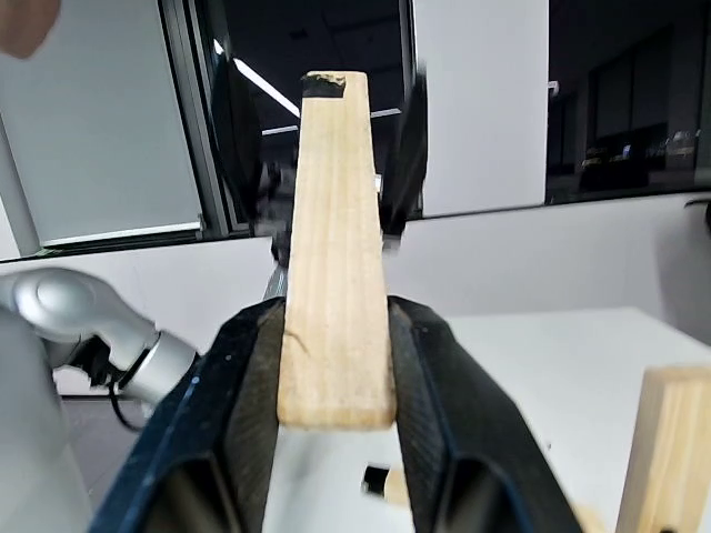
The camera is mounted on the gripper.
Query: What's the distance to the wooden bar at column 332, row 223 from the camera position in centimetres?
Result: 12 cm
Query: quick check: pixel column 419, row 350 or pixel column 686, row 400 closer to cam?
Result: Pixel column 419, row 350
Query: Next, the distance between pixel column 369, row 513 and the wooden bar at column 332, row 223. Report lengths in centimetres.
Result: 39 cm
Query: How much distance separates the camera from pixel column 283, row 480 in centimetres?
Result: 44 cm
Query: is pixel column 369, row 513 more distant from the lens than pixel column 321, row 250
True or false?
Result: True
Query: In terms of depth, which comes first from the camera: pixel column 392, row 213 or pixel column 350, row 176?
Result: Pixel column 350, row 176
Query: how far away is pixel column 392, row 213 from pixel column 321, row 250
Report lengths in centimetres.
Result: 6 cm
